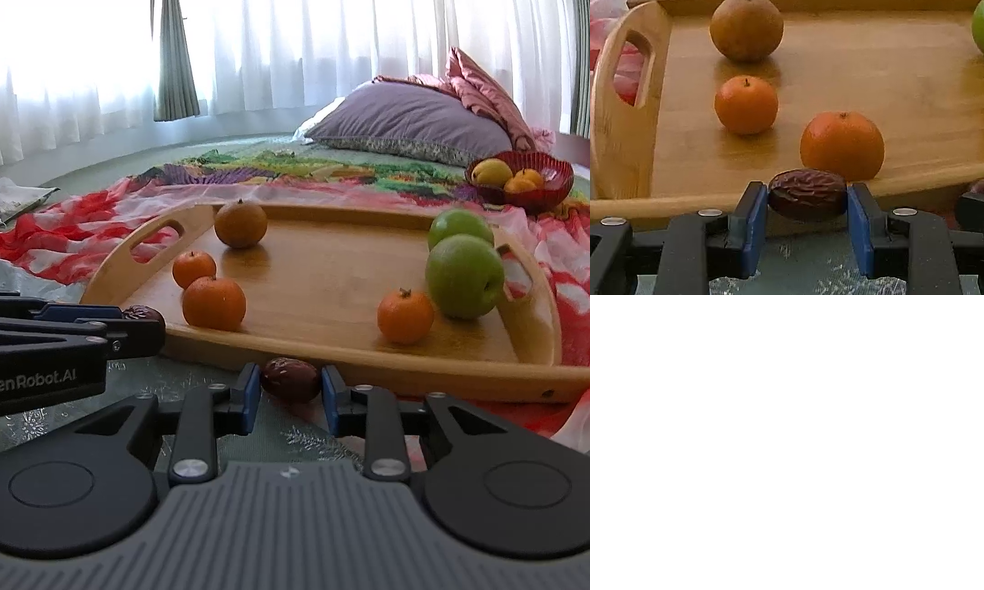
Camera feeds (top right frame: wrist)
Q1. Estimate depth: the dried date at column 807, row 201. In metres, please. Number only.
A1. 0.150

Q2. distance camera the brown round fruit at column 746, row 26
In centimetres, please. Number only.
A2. 29.6

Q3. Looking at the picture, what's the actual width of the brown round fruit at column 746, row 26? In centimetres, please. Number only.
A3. 5.0

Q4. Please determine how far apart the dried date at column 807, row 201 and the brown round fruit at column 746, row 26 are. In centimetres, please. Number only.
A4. 17.1

